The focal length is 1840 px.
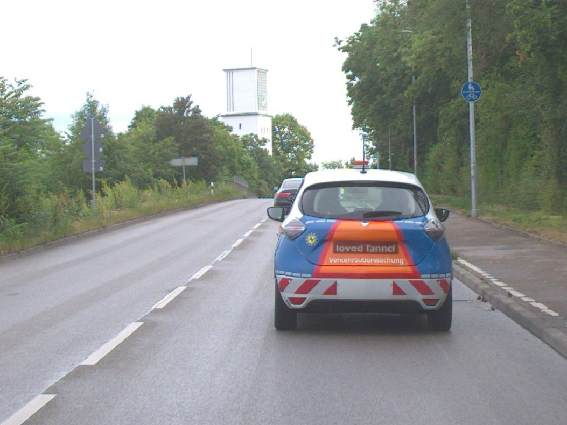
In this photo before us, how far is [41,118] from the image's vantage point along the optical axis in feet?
133

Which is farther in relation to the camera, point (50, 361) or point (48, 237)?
point (48, 237)

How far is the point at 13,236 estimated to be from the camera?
3528cm

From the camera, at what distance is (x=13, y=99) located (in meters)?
39.0

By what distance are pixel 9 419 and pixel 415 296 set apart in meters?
6.05

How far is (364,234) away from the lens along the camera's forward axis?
16.6 meters

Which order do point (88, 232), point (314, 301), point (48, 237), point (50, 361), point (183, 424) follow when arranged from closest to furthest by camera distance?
point (183, 424), point (50, 361), point (314, 301), point (48, 237), point (88, 232)

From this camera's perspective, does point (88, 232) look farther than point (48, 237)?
Yes

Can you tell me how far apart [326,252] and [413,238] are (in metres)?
0.79

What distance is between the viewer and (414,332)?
654 inches

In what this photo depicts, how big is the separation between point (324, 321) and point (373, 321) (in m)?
0.51

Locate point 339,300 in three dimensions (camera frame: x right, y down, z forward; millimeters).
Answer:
(500, 789, 16496)

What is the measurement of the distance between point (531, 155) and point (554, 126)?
1.38m

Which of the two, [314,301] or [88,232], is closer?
[314,301]

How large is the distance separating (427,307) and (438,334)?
0.55m

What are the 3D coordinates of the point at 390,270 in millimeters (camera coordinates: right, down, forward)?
(959, 523, 16540)

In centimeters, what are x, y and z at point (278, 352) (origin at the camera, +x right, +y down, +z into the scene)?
(-4, 119, 1571)

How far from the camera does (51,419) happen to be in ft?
37.2

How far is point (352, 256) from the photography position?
16.6 m

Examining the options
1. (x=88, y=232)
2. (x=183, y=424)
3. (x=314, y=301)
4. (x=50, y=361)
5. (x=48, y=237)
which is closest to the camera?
(x=183, y=424)

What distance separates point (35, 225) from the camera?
3658 centimetres

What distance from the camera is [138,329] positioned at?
17.8 m

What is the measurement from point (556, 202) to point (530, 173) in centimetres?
585
